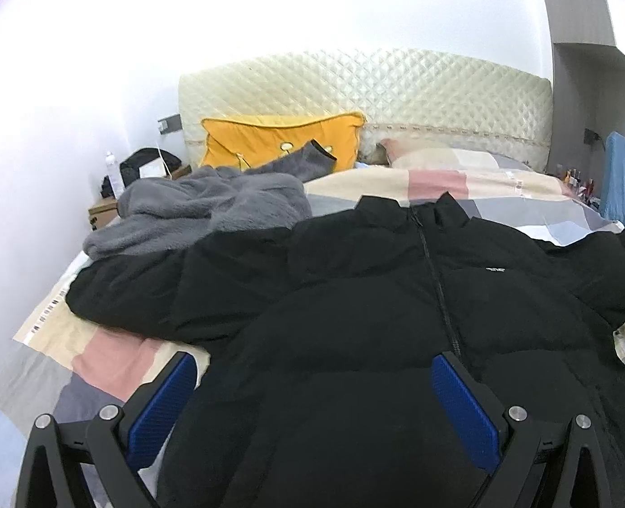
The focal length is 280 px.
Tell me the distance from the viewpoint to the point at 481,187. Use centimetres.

67.7 cm

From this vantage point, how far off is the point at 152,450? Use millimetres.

61 mm

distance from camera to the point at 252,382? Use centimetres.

25.9 cm

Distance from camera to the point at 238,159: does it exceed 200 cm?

no

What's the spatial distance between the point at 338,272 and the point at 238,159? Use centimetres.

74.5 cm

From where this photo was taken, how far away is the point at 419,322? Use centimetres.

29.8 cm

